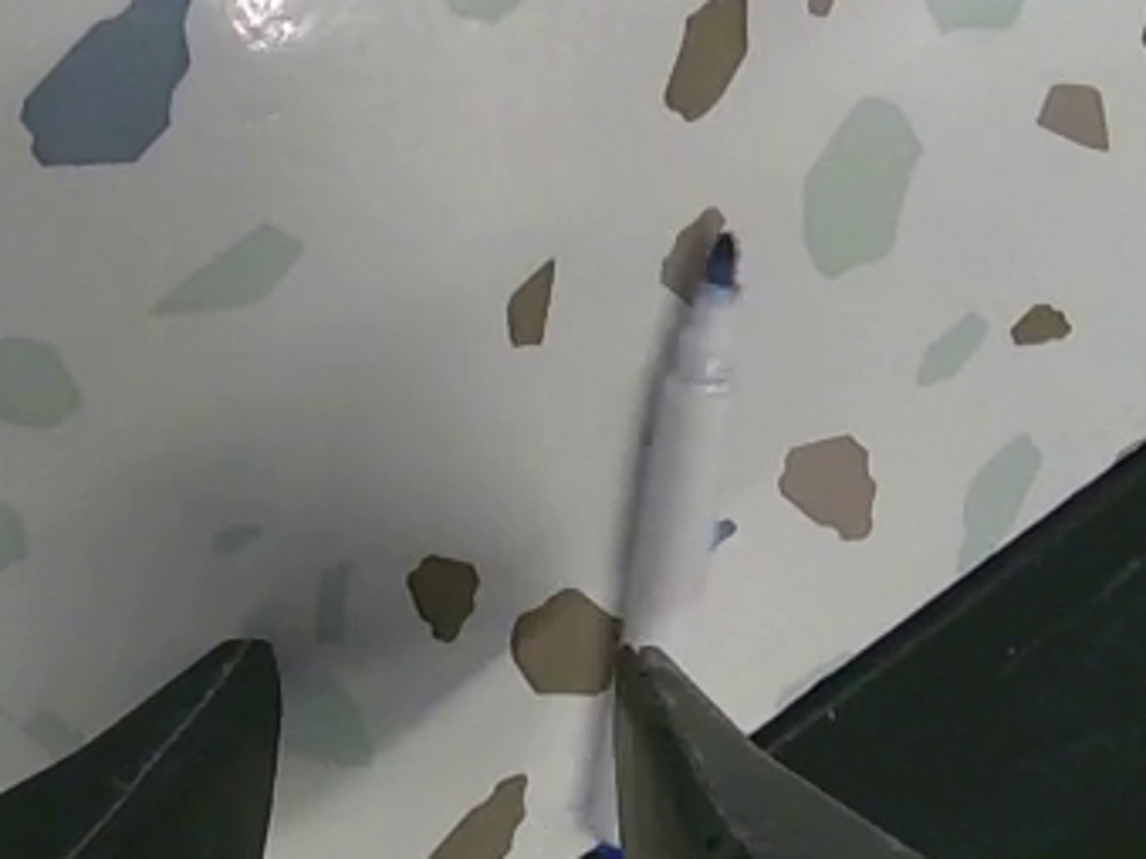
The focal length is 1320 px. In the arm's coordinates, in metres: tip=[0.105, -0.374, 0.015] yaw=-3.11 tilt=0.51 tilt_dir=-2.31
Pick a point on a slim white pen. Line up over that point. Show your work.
Slim white pen: pixel (687, 421)
Where the gripper would land: (408, 622)
Error right in the picture ≈ 0.037 m
Error up in the picture ≈ 0.021 m
Picture right, in the arm's axes = (cos(yaw), sin(yaw)) = (cos(-3.11), sin(-3.11)) = (-1.000, -0.032)
Picture up, in the arm's axes = (-sin(yaw), cos(yaw)) = (0.032, -1.000)
Move = error right × picture right + error up × picture up = 0.037 × (-1.000, -0.032) + 0.021 × (0.032, -1.000) = (-0.036, -0.022) m
Goal = tip + move = (0.105, -0.374) + (-0.036, -0.022) = (0.069, -0.396) m
Distance to move = √((-0.036)² + (-0.022)²) = 0.042 m
Lined up to begin with (within 0.02 m)? 0.042 ≥ 0.02, so no
